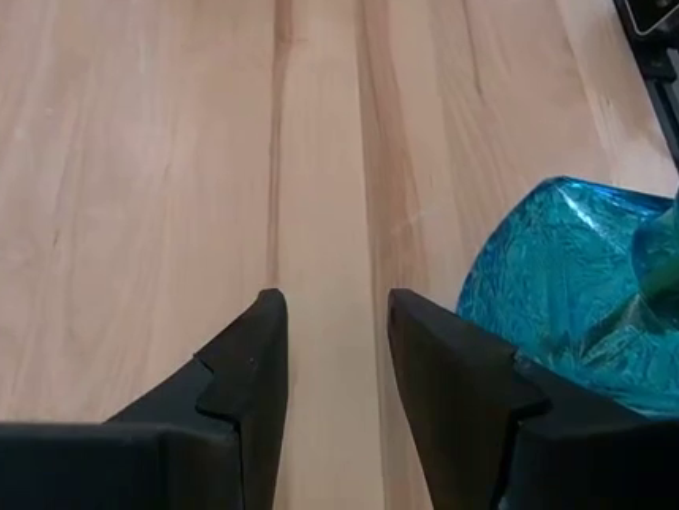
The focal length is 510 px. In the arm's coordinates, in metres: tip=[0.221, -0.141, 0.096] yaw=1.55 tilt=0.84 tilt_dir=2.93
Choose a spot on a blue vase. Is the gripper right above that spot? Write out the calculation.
Blue vase: pixel (568, 282)
Where the gripper would land: (259, 400)
Error right in the picture ≈ 0.073 m
Error up in the picture ≈ 0.020 m
Picture right, in the arm's axes = (cos(yaw), sin(yaw)) = (cos(1.55), sin(1.55)) = (0.021, 1.000)
Picture up, in the arm's axes = (-sin(yaw), cos(yaw)) = (-1.000, 0.021)
Move = error right × picture right + error up × picture up = 0.073 × (0.021, 1.000) + 0.020 × (-1.000, 0.021) = (-0.018, 0.073) m
Target = tip + move = (0.221, -0.141) + (-0.018, 0.073) = (0.203, -0.068) m
Length of the move = √((-0.018)² + 0.073²) = 0.075 m
Lined up (within 0.02 m)? 0.075 ≥ 0.02, so no
